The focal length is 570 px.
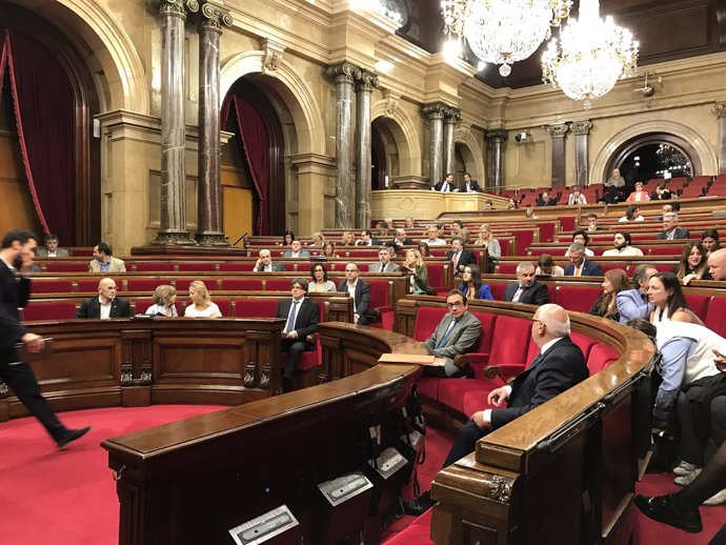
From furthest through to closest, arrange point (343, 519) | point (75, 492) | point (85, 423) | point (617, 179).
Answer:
point (617, 179) → point (85, 423) → point (75, 492) → point (343, 519)

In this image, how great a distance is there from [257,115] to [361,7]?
3.29 metres

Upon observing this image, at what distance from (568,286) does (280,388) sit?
249 cm

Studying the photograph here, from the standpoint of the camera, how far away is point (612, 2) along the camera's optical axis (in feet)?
56.8

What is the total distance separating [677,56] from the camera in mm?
16297

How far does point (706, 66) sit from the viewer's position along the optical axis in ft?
51.5

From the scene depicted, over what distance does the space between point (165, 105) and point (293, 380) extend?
637 centimetres

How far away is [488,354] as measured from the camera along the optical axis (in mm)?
3635

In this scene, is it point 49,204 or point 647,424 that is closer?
point 647,424

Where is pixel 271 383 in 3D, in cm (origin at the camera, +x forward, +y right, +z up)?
(422, -67, -82)

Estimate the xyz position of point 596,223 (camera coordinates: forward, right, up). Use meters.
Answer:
(8.93, 3.62, 0.76)

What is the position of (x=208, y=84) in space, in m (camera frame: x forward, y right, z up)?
(9.72, -2.61, 3.18)

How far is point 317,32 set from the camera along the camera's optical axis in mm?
12500

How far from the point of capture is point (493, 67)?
19.4m

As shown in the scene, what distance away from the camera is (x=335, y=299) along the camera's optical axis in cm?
474

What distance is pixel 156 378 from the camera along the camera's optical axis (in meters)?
4.25

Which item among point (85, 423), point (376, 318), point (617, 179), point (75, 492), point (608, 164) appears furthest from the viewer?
point (608, 164)

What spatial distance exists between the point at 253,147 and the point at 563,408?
39.8 feet

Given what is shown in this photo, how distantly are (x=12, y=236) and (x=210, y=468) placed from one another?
2223 mm

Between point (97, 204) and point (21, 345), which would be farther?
point (97, 204)

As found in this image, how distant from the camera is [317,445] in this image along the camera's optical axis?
1.77 metres

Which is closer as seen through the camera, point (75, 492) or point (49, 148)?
point (75, 492)

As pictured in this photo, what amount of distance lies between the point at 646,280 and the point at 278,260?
4842 millimetres
